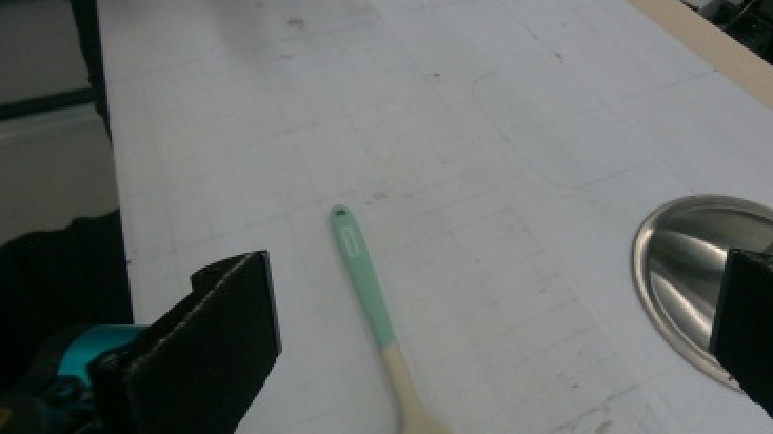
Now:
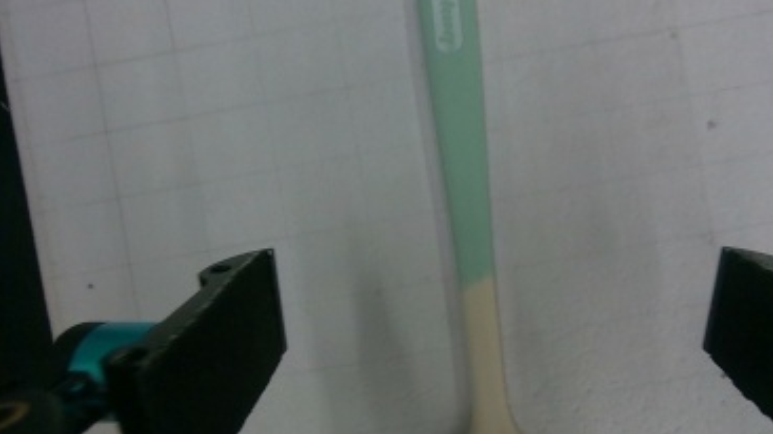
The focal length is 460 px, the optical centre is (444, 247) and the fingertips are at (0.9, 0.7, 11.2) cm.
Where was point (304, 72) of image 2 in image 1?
[289, 280]
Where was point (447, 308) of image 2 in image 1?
[377, 366]
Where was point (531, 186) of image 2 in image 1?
[406, 302]
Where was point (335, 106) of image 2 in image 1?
[306, 291]
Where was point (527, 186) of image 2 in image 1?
[404, 302]
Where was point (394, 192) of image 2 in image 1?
[340, 320]
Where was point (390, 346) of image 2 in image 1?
[351, 394]
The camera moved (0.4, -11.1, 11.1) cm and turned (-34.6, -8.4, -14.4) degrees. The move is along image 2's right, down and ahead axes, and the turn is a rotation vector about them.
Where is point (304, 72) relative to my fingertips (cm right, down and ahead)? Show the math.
In image 1: (289, 280)
Lens distortion: small
Without the rotation = (289, 280) rotated by (34.6, 8.4, 14.4) degrees = (377, -56)
Disparity in y = -56 - 72 = -128 px
Pixels from centre = -56 - 247 = -303 px
Depth = (focal length × move down - pixels from centre × move ahead) / disparity = (460 × (-11.1) - (-303) × 11.1) / (-128) = (-5106 - (-3363.3)) / (-128) = -1742.7 / (-128) = 13.6 cm
Right of the camera = (x - centre x) × depth / focal length = (304 - 444) × 13.6 / 460 = -4.1 cm
Down from the camera = (y - centre y) × depth / focal length = (72 - 247) × 13.6 / 460 = -5.2 cm
From the fingertips = (right, down, depth) - fingertips = (-4.1, -5.2, 13.6) - (0.9, 0.7, 11.2) = (-5.0, -5.9, 2.4) cm
Would closing now pinch that exact spot? no
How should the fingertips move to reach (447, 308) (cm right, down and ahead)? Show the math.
In image 1: (377, 366)
Lens distortion: small
Without the rotation = (377, 366) rotated by (34.6, 8.4, 14.4) degrees = (453, 69)
Disparity in y = 69 - 308 = -239 px
Pixels from centre = 69 - 247 = -178 px
Depth = (focal length × move down - pixels from centre × move ahead) / disparity = (460 × (-11.1) - (-178) × 11.1) / (-239) = (-5106 - (-1975.8)) / (-239) = -3130.2 / (-239) = 13.1 cm
Right of the camera = (x - centre x) × depth / focal length = (447 - 444) × 13.1 / 460 = 0.1 cm
Down from the camera = (y - centre y) × depth / focal length = (308 - 247) × 13.1 / 460 = 1.7 cm
From the fingertips = (right, down, depth) - fingertips = (0.1, 1.7, 13.1) - (0.9, 0.7, 11.2) = (-0.8, 1.0, 1.9) cm
Would closing now pinch that exact spot? maybe
